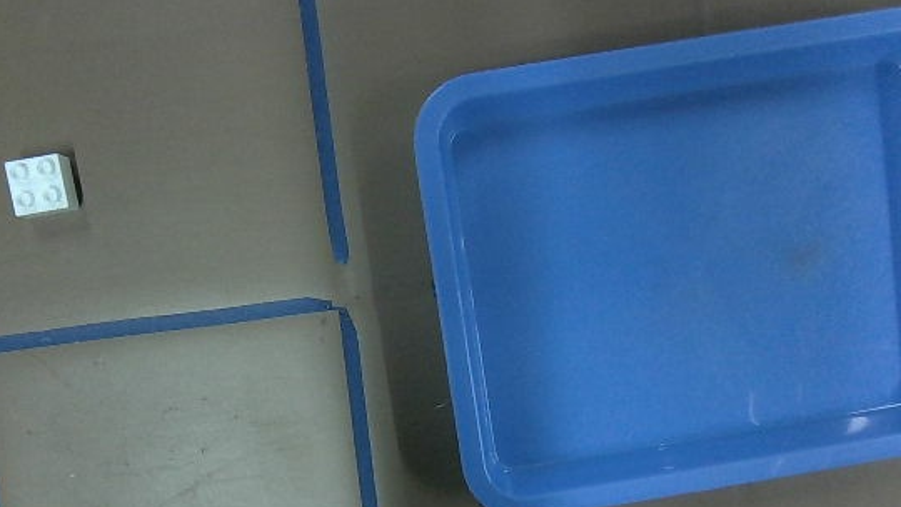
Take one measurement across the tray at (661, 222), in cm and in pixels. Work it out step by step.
Physical size ≈ 26.2 cm
Opposite edges: (652, 46), (718, 485)
Size in the image = √((718 − 652)² + (485 − 46)²) = 444 px
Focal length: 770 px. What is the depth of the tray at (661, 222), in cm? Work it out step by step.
Distance = focal length × physical size ÷ size in the image = 770 × 26.2 ÷ 444 = 45.4 cm
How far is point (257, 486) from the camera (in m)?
0.499
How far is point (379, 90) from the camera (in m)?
0.474
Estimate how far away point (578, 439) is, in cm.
49.8
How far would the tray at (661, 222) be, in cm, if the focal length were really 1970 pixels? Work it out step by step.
Distance = focal length × physical size ÷ size in the image = 1970 × 26.2 ÷ 444 = 116.2 cm
